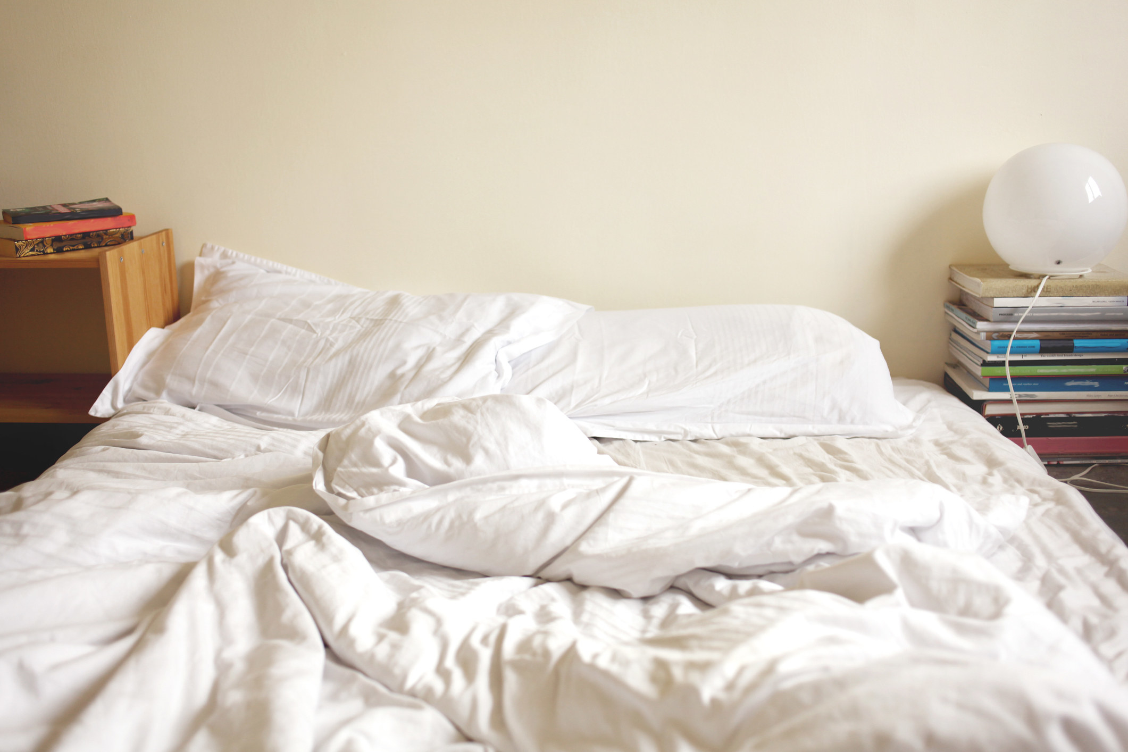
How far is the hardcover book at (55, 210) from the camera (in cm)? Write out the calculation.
Opposite edges: (3, 217), (120, 206)
Real size ≈ 25.9 cm
Apparent size = sqrt((120 - 3)^2 + (217 - 206)^2) = 118 px
Focal length ≈ 760 px
Distance from the camera = focal length * real size / apparent size = 760 * 25.9 / 118 = 166.8 cm
